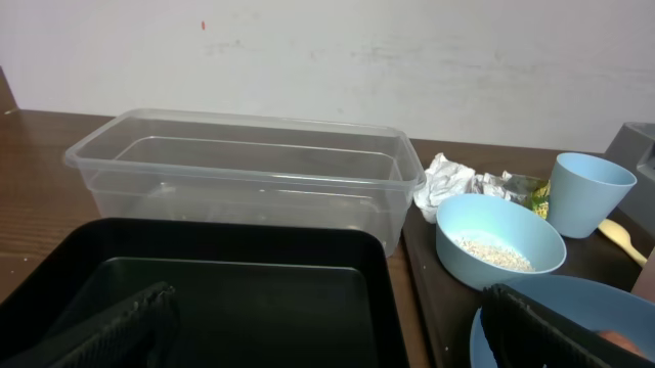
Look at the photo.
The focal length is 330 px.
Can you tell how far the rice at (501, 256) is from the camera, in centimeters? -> Around 34.2 cm.
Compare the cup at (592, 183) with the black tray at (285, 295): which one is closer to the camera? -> The black tray, it seems.
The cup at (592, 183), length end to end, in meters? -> Around 0.100 m, longest side.
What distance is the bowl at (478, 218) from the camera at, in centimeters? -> Somewhere near 37.2 cm.
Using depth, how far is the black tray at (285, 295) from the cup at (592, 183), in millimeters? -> Around 334 mm, point to point.
